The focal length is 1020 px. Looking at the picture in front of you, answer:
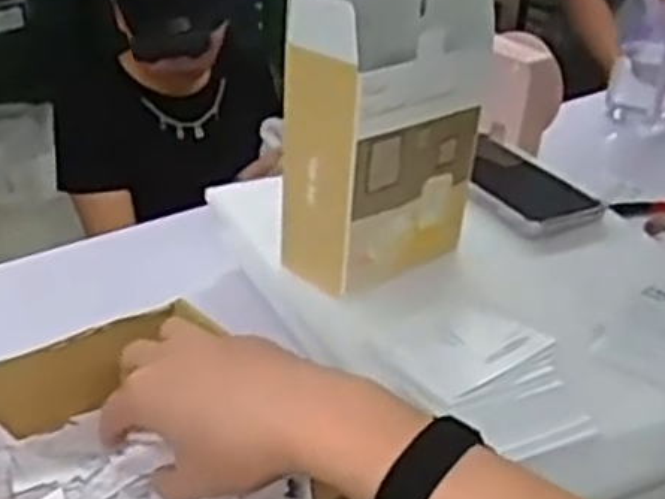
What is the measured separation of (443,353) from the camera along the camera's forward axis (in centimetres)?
62.1

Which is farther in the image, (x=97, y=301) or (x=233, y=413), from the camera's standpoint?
(x=97, y=301)

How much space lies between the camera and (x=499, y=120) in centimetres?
100.4

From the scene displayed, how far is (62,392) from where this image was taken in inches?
24.84

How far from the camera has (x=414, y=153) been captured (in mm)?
688

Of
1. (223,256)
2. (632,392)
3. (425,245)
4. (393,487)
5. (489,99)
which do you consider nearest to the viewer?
(393,487)

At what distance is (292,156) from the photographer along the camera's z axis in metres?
0.694

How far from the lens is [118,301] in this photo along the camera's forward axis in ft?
2.803

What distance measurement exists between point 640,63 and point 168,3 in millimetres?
644

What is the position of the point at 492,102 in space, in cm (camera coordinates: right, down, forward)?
(15.3, -14.0, 100.1)

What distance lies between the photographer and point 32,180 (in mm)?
2828

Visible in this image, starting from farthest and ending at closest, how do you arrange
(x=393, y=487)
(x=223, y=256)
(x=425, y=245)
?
(x=223, y=256)
(x=425, y=245)
(x=393, y=487)

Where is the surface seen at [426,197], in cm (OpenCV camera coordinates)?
(6.5, -3.5, 71.8)

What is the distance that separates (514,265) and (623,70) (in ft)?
1.680

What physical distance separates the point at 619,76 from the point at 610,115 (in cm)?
4.4

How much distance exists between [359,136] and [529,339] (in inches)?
6.53

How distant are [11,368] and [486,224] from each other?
387mm

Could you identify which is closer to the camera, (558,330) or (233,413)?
(233,413)

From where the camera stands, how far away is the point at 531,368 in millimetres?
619

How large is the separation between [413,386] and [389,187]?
0.493 feet

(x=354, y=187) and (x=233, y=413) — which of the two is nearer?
(x=233, y=413)

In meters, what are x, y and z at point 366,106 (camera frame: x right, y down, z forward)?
(0.021, -0.088, 0.646)

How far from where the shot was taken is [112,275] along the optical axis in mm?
853
